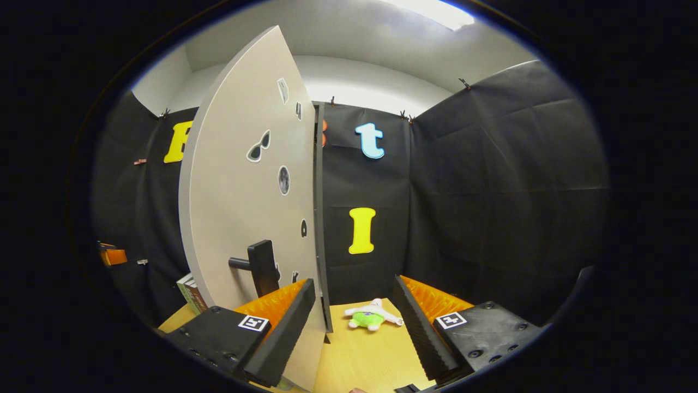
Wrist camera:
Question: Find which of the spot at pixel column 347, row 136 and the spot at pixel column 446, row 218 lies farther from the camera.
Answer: the spot at pixel column 347, row 136

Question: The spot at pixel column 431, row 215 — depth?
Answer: ~942 millimetres

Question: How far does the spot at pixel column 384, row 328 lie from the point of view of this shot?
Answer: ~532 millimetres

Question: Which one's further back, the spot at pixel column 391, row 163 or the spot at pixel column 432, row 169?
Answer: the spot at pixel column 391, row 163

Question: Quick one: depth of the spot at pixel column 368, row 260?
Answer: ~1043 millimetres

